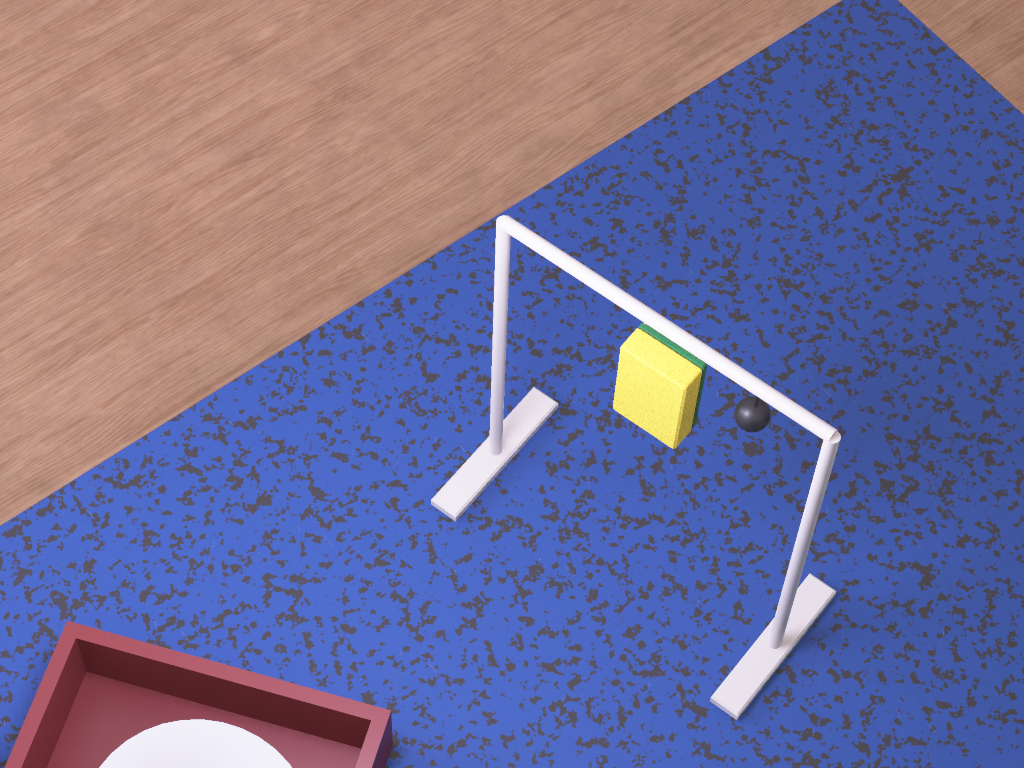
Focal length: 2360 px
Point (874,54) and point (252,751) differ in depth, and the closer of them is point (252,751).
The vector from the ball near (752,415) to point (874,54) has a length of 78 cm.
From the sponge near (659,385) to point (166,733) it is 53 cm.
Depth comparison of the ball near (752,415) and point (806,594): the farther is point (806,594).
